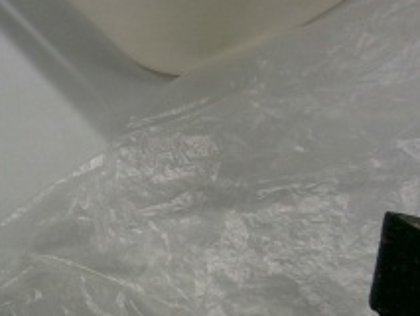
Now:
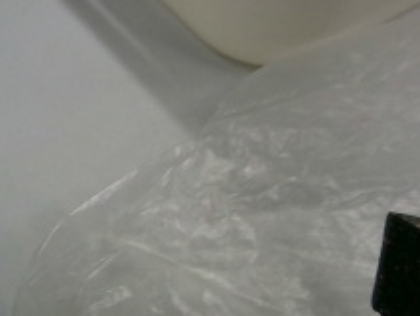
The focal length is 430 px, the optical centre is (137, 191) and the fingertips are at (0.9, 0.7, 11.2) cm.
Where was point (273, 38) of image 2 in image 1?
[186, 50]
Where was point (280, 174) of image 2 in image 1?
[192, 180]
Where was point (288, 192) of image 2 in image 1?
[201, 196]
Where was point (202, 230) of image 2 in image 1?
[117, 238]
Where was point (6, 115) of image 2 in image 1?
out of view
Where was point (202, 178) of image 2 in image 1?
[114, 188]
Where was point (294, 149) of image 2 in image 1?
[205, 154]
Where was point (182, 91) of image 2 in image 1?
[106, 105]
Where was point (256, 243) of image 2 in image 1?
[171, 247]
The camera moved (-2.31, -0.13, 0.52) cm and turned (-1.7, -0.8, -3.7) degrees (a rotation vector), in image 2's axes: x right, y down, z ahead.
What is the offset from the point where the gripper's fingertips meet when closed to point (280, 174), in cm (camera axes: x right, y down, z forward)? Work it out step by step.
In image 1: (192, 180)
Lens distortion: small
Corrected for the turn = (192, 180) rotated by (1.7, 0.8, 3.7) degrees = (199, 171)
Parallax in x = 199 - 280 = -81 px
Pixels from centre = 199 - 137 = 62 px
Depth = (focal length · move right - pixels from centre · move ahead) / parallax = (430 · (-2.31) - 62 · 0.52) / (-81) = (-993.3 - 32.24) / (-81) = -1025.54 / (-81) = 12.7 cm
Right of the camera = (x - centre x) · depth / focal length = (280 - 137) · 12.7 / 430 = 4.2 cm
Down from the camera = (y - centre y) · depth / focal length = (174 - 191) · 12.7 / 430 = -0.5 cm
From the fingertips = (right, down, depth) - fingertips = (4.2, -0.5, 12.7) - (0.9, 0.7, 11.2) = (3.3, -1.2, 1.5) cm
If I closed now, would that point be between the fingertips? no
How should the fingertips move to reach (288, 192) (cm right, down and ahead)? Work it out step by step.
In image 1: (201, 196)
Lens distortion: small
Corrected for the turn = (201, 196) rotated by (1.7, 0.8, 3.7) degrees = (207, 188)
Parallax in x = 207 - 288 = -81 px
Pixels from centre = 207 - 137 = 70 px
Depth = (focal length · move right - pixels from centre · move ahead) / parallax = (430 · (-2.31) - 70 · 0.52) / (-81) = (-993.3 - 36.4) / (-81) = -1029.7 / (-81) = 12.7 cm
Right of the camera = (x - centre x) · depth / focal length = (288 - 137) · 12.7 / 430 = 4.5 cm
Down from the camera = (y - centre y) · depth / focal length = (192 - 191) · 12.7 / 430 = 0.0 cm
From the fingertips = (right, down, depth) - fingertips = (4.5, 0.0, 12.7) - (0.9, 0.7, 11.2) = (3.6, -0.7, 1.5) cm
If I closed now, would that point be between the fingertips? no
